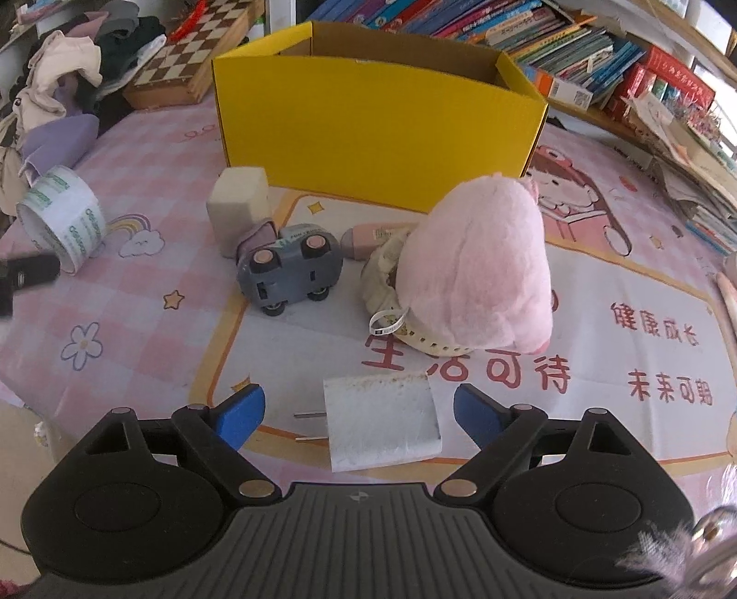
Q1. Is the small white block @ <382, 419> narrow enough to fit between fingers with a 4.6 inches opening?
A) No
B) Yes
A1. B

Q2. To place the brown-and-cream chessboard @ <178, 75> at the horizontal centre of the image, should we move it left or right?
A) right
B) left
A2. A

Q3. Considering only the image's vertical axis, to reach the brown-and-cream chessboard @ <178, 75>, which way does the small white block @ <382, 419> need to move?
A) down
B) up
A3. B

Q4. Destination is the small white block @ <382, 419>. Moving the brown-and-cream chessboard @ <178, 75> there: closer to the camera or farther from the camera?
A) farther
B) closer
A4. B

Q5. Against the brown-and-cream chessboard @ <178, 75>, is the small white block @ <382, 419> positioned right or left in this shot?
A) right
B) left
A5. A

